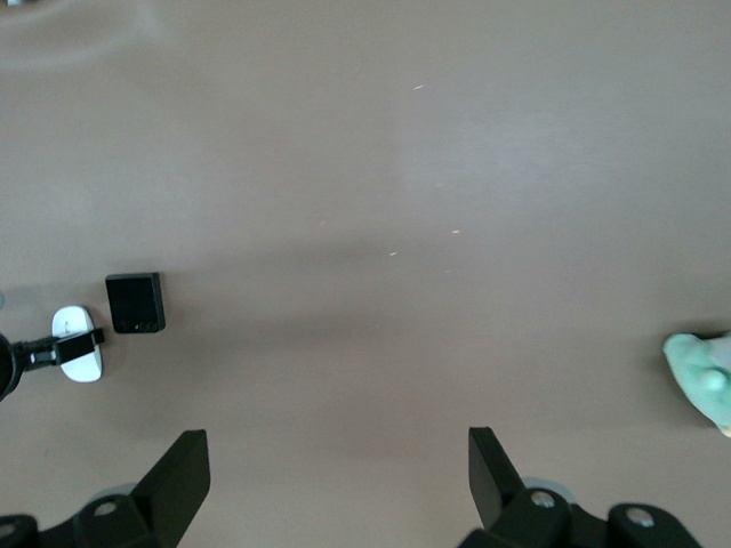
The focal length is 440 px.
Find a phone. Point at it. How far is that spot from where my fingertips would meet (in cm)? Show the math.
Where the fingertips would meet: at (339, 436), depth ≈ 16.4 cm
Phone: at (135, 304), depth ≈ 60.5 cm
Ahead = object depth − fingertip depth = 60.5 − 16.4 = 44.1 cm
Right of the fingertips ≈ -31.0 cm
Down from the fingertips ≈ -2.1 cm
Distance = √(ahead² + right² + down²) = √(44.1² + (-31.0)² + (-2.1)²) = 53.9 cm
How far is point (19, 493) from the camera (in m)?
0.708
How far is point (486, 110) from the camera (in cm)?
52.0
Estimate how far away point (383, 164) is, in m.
0.546
